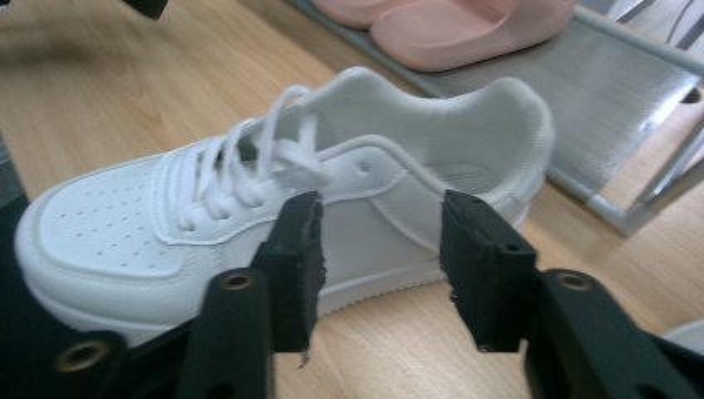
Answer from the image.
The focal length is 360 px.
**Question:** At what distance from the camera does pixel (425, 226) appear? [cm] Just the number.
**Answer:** 16.3

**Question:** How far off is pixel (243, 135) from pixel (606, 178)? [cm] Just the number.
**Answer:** 27.1

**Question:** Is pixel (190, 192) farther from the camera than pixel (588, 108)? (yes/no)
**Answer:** no

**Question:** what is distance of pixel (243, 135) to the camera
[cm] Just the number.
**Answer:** 17.2

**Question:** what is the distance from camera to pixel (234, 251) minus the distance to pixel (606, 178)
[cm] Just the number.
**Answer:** -11.8

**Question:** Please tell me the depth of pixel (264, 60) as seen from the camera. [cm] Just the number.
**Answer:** 34.7

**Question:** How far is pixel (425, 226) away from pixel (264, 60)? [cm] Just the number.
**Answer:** 26.3

